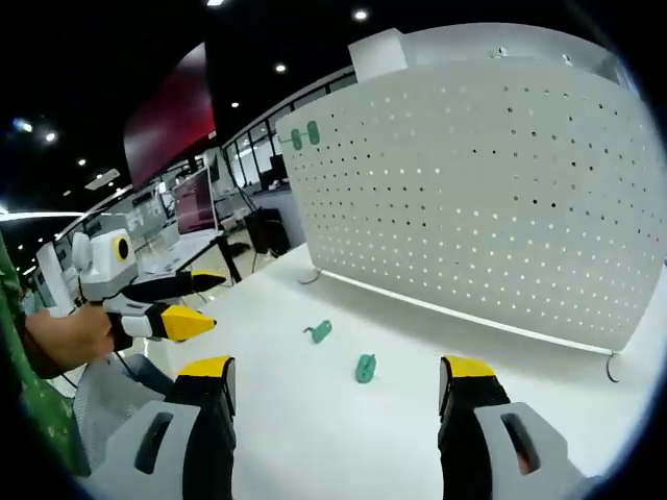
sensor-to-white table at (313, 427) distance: 21.0 cm
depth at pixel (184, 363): 32.8 cm
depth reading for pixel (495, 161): 18.2 cm
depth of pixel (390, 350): 29.9 cm
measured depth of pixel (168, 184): 411.1 cm
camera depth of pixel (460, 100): 17.1 cm
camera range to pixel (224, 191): 448.5 cm
